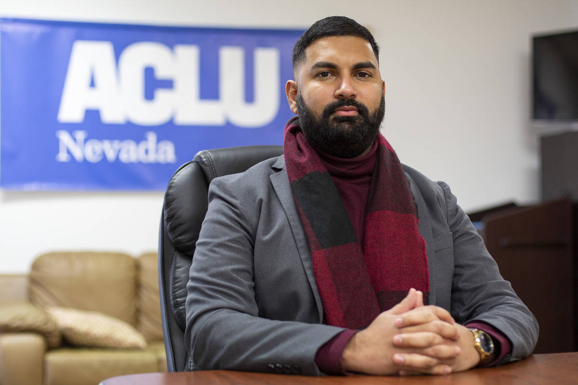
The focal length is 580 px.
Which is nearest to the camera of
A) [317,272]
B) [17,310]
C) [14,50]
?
[317,272]

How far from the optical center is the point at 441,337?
105 centimetres

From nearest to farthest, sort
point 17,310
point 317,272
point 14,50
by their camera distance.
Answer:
point 317,272 → point 17,310 → point 14,50

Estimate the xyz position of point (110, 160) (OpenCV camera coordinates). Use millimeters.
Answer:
(-1136, -207, 3715)

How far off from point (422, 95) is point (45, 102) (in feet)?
8.08

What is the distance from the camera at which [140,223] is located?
3812 mm

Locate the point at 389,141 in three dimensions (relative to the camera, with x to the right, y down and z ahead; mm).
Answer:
(684, -348, 3959)

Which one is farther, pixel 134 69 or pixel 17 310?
pixel 134 69

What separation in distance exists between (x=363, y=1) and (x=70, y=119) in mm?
2087

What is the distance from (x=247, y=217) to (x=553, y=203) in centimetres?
247

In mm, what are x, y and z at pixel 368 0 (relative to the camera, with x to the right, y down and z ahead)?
(540, -1310, 3975)

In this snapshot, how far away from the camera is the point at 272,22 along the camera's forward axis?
3.91m

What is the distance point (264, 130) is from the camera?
387 centimetres

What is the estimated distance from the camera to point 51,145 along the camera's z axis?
364 cm

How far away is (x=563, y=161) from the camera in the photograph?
3.60m

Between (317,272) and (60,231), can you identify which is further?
(60,231)

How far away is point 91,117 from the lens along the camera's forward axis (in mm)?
3697

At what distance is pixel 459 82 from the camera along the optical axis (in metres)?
4.03

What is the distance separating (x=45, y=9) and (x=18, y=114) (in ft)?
2.28

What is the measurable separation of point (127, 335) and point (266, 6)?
7.46 ft

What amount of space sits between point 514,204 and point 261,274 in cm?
261

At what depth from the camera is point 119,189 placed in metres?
3.74

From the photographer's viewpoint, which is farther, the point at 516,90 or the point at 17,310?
the point at 516,90
